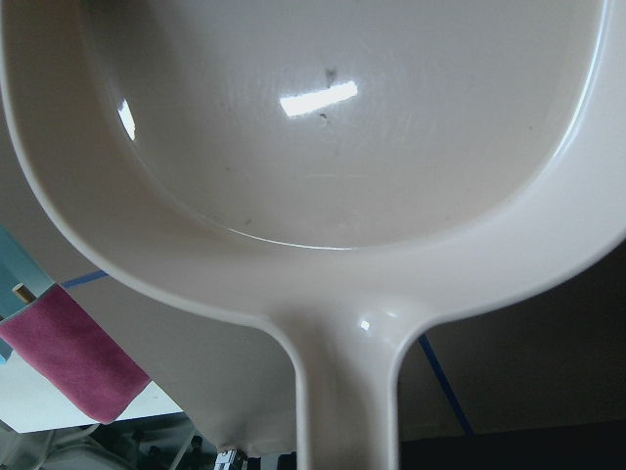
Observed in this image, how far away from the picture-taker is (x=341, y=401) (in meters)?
0.134

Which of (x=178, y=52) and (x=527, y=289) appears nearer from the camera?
(x=527, y=289)

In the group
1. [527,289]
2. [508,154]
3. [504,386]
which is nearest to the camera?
[527,289]

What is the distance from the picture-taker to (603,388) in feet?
1.652

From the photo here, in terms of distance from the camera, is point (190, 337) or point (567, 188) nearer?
point (567, 188)

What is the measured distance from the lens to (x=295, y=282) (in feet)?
0.531

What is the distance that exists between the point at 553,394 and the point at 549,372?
3.9cm

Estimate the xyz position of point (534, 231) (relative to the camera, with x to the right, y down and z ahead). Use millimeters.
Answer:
(74, -2, 152)

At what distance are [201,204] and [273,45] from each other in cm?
6.8

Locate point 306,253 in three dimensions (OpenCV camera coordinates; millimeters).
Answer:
(-3, 6, 179)

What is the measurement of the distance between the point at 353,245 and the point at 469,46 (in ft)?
0.278

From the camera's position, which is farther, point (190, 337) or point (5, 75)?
point (190, 337)

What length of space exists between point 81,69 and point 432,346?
1.456ft

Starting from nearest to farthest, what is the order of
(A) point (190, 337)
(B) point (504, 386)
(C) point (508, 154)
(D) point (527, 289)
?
1. (D) point (527, 289)
2. (C) point (508, 154)
3. (B) point (504, 386)
4. (A) point (190, 337)

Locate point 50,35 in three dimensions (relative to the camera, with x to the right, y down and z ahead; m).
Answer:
(-0.098, -0.075, 0.168)

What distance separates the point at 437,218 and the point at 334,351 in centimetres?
6.7

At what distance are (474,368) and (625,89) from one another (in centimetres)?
42.9

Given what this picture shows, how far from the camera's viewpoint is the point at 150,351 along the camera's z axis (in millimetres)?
617

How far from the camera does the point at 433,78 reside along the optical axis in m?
0.170

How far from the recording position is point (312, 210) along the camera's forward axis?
181 millimetres

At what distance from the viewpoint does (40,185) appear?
6.02 inches

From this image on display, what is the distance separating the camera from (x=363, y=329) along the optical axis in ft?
0.466

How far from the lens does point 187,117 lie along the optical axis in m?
0.185
